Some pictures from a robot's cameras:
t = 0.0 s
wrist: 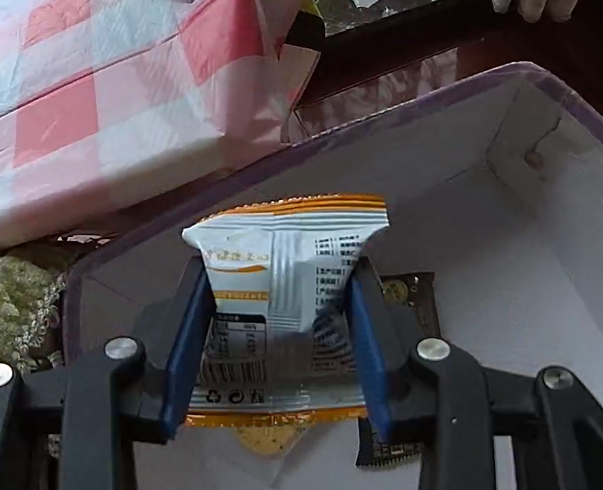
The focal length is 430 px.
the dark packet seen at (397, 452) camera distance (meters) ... 0.25
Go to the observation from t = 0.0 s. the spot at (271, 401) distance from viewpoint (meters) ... 0.12
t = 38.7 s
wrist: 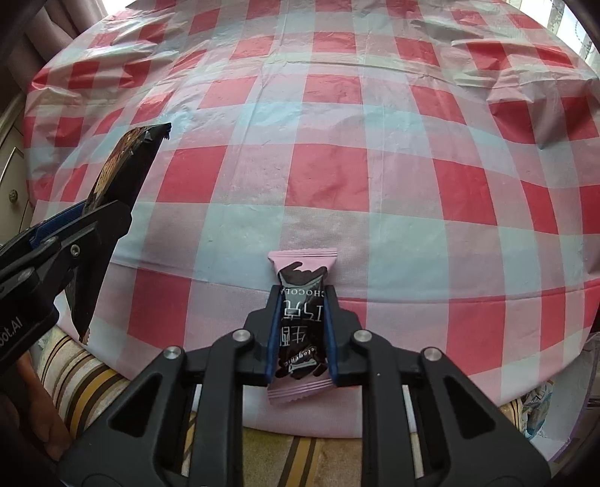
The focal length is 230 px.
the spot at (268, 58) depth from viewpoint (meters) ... 0.22
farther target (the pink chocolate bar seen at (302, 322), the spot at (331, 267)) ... spot at (331, 267)
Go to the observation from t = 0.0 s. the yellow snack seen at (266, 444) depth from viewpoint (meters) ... 0.25
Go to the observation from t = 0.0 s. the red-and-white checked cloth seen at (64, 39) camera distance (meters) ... 0.23
